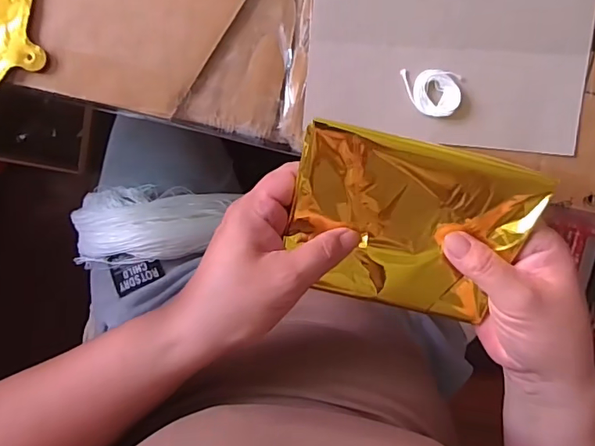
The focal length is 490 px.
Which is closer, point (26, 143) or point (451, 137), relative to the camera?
point (451, 137)

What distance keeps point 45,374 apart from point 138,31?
22.4cm

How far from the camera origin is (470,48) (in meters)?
0.34

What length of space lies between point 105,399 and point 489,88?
1.056ft

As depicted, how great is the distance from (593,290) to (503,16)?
0.42 metres

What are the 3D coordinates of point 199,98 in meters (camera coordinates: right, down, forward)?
(-0.065, -0.083, 0.324)

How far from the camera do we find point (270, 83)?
329mm

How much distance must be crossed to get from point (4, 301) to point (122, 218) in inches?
40.65

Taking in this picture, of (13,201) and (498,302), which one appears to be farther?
(13,201)

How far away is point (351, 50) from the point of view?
1.064ft

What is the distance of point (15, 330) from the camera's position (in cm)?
132.5

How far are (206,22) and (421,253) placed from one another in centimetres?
20.3

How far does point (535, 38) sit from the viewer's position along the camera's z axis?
337 mm

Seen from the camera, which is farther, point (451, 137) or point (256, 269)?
point (451, 137)

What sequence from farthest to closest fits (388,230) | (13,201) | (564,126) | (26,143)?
1. (13,201)
2. (26,143)
3. (564,126)
4. (388,230)

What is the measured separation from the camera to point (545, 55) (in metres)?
0.34

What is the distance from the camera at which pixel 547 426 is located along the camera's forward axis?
0.32 meters

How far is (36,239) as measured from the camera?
4.461 feet

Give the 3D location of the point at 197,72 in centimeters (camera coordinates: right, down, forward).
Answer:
(-6.6, -9.9, 32.0)

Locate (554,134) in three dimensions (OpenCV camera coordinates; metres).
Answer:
(0.182, -0.062, 0.345)

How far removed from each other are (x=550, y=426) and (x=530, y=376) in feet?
0.14

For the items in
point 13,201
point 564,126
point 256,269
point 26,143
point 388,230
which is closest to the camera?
point 256,269

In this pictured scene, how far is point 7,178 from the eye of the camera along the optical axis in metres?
1.24
